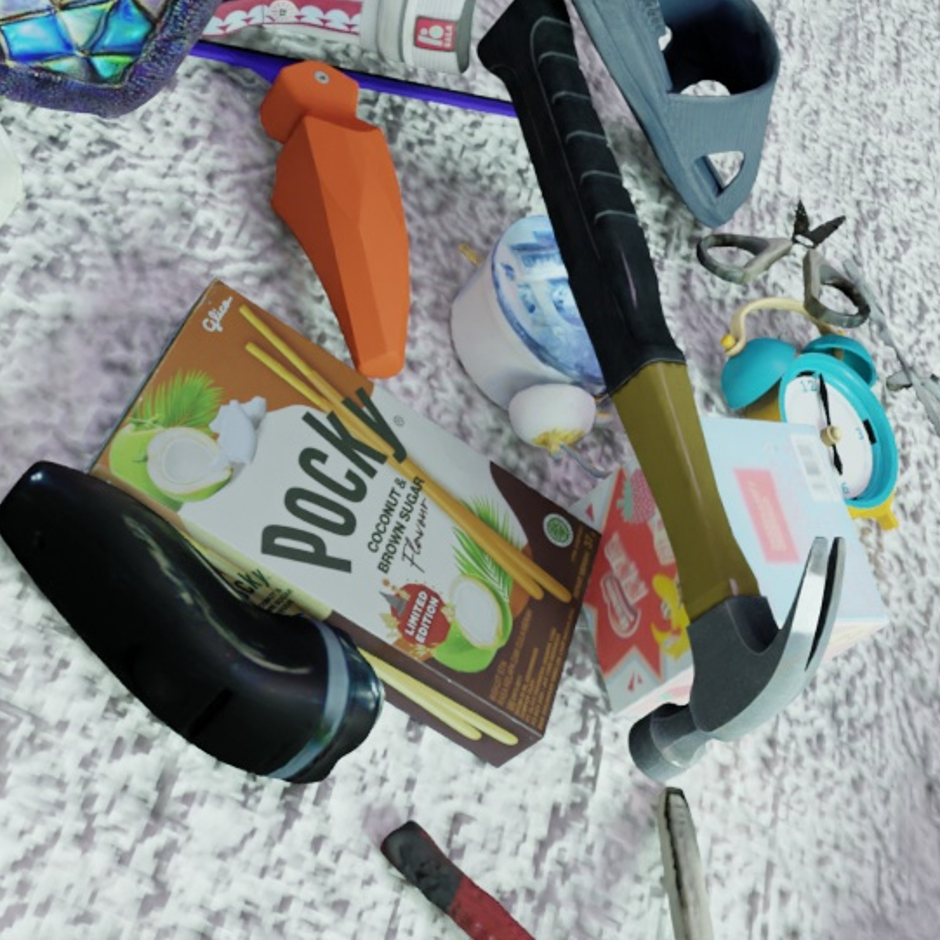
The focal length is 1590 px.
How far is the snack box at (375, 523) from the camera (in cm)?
59.9
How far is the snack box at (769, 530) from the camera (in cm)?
65.9
